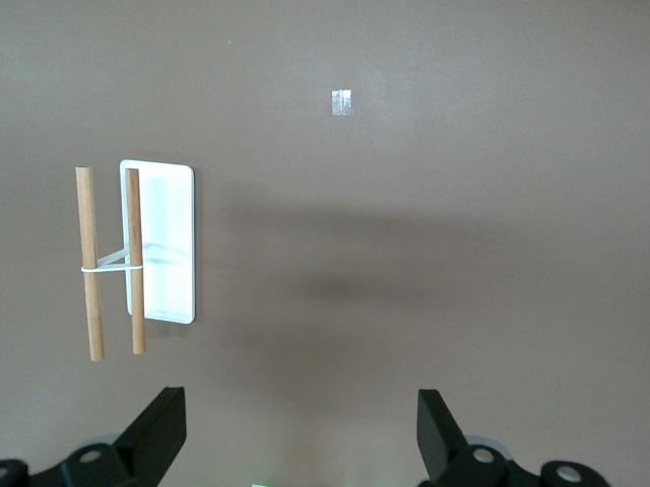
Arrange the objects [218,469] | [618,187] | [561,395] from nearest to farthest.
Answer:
1. [618,187]
2. [561,395]
3. [218,469]

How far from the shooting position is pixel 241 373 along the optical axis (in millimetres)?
633

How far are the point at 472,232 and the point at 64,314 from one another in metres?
0.654

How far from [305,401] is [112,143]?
1.595 feet

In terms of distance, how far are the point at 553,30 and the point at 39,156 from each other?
71.2cm

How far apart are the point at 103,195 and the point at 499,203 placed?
1.849 ft

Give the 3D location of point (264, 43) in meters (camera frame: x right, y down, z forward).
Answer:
(-0.081, -0.261, 0.499)

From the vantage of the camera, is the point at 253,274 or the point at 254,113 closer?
the point at 254,113

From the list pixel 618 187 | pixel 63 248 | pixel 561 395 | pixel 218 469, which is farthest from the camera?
pixel 218 469

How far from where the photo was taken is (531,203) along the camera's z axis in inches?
20.10

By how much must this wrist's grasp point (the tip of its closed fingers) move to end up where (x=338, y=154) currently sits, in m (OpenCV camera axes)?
(0.024, -0.186, 0.360)

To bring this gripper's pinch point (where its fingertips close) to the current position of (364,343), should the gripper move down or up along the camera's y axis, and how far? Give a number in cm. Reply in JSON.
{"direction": "down", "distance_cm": 8.2}

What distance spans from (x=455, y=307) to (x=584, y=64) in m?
0.341

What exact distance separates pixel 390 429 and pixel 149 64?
25.32 inches

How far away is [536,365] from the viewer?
568mm

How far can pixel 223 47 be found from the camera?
0.506 m

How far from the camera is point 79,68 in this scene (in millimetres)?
536

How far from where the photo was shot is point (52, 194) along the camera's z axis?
591 mm

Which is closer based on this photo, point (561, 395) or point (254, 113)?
point (254, 113)

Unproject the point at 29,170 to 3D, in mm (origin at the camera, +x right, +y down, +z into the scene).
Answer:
(-447, -116, 585)

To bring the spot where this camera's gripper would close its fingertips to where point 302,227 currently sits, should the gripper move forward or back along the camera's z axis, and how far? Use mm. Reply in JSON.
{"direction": "forward", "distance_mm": 393}

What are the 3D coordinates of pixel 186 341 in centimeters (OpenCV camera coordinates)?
(-22.7, 15.0, 63.0)

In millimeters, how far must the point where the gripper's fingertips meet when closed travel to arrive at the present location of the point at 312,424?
530

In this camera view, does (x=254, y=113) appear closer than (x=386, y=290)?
Yes

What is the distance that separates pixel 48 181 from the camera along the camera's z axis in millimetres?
586

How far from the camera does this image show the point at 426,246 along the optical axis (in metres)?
0.542

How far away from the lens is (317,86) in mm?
505
